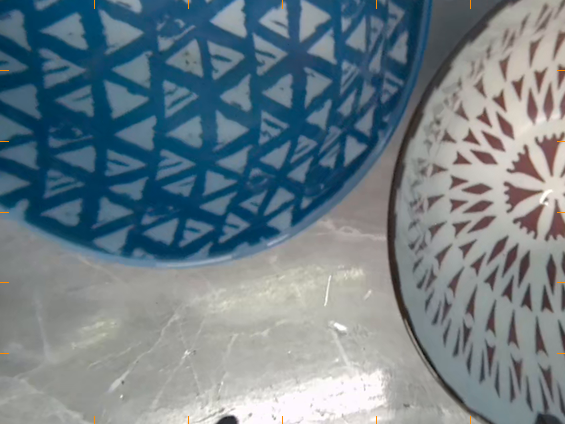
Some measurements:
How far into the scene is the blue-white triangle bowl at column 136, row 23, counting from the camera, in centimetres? 14 cm
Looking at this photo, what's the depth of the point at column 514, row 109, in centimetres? 12 cm
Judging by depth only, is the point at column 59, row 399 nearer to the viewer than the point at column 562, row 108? no
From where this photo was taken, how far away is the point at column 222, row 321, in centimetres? 18 cm
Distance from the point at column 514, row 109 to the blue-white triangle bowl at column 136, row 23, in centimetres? 12 cm
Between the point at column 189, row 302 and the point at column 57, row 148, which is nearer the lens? the point at column 57, row 148
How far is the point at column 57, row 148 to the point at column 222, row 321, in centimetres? 8 cm
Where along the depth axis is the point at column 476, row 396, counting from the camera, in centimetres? 11 cm
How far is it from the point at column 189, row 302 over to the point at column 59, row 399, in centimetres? 6 cm
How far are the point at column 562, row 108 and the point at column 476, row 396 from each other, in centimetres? 8 cm
